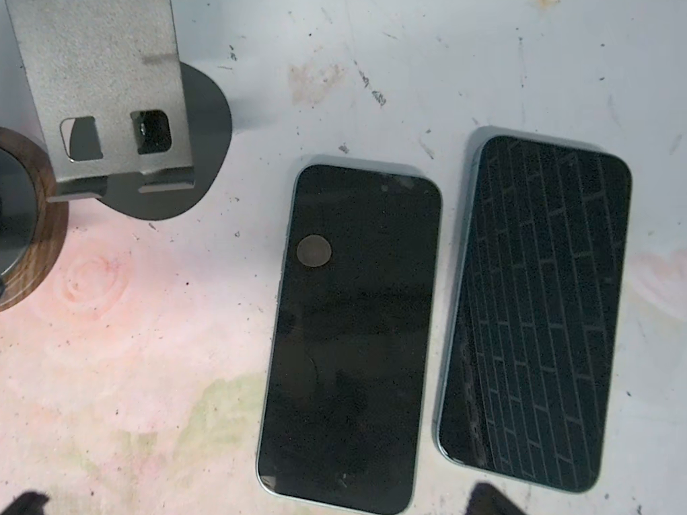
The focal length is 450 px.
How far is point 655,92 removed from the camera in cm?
26.8

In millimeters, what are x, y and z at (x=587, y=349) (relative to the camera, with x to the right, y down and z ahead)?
(106, 39, 234)

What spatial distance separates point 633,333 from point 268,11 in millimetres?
235

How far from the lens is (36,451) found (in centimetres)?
19.4

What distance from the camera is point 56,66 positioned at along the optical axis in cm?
15.1

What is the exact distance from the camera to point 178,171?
17.7 centimetres

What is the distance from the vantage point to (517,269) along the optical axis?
9.21 inches

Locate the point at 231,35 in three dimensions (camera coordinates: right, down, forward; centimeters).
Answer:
(-6.1, -11.3, 23.9)

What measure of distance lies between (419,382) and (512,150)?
0.372 ft

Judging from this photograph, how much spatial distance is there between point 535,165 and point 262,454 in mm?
182

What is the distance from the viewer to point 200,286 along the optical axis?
21.8 centimetres

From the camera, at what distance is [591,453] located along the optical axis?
22.8 cm

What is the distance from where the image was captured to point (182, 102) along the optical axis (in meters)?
0.168

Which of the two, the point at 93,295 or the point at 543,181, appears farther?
the point at 543,181

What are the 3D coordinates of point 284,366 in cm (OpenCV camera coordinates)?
(-2.9, 4.7, 21.2)

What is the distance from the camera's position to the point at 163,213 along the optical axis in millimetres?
219

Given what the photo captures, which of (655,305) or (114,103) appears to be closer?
(114,103)

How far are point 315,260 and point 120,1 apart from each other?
5.11 inches

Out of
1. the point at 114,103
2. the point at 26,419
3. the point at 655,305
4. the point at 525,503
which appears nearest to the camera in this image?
the point at 114,103

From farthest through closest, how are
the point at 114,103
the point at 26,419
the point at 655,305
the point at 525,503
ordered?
the point at 655,305
the point at 525,503
the point at 26,419
the point at 114,103

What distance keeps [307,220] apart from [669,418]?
185 mm

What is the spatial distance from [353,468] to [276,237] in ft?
0.345

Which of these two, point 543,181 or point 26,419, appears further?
point 543,181
